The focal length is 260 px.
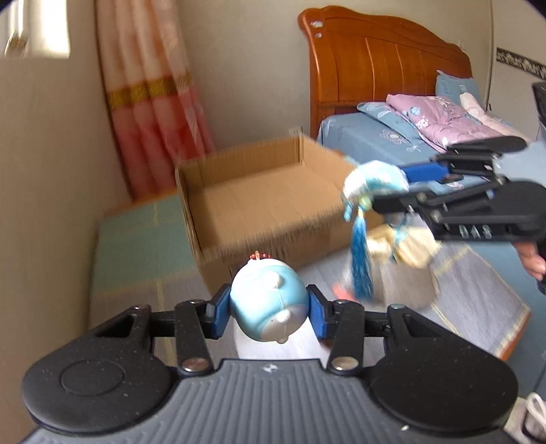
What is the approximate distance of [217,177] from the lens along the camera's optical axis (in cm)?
46.4

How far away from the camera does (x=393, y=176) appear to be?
18.1 centimetres

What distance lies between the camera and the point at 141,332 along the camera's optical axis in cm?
7.0

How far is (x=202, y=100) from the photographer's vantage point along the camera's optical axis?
1.097m

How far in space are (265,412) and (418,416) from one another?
0.108ft

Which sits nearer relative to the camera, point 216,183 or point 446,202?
point 446,202

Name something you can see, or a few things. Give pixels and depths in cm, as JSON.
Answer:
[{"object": "pouch", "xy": [373, 178], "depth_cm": 18.2}, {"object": "wooden-headboard bed", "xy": [382, 71], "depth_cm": 115.0}, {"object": "open cardboard box", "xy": [259, 202], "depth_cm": 41.5}, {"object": "round blue plush toy", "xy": [268, 301], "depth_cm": 11.7}, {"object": "green mat", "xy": [143, 246], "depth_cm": 36.9}, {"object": "grey cushion", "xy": [403, 287], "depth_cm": 25.2}]

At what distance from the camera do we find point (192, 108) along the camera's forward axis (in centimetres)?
80.5

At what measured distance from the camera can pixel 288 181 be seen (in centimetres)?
46.6

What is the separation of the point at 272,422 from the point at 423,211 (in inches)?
6.19

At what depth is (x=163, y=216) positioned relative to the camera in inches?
16.75

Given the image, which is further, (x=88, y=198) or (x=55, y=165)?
(x=88, y=198)

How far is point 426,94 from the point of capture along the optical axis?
1.306 meters

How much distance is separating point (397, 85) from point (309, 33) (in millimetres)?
637

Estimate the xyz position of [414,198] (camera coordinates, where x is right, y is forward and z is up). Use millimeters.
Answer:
(102, 159, 22)

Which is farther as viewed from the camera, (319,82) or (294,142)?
(319,82)

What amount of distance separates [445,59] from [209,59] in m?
1.729

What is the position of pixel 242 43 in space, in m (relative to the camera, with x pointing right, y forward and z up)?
(-0.135, 0.993, 0.902)
